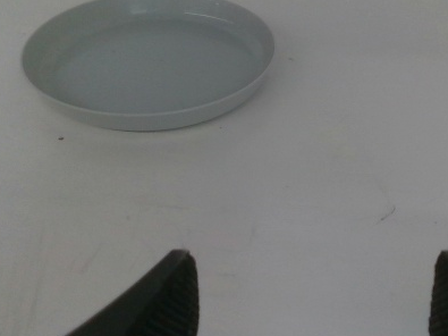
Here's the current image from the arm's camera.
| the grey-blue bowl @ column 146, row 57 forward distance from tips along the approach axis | 0.31m |
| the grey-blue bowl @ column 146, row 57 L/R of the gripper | Left |
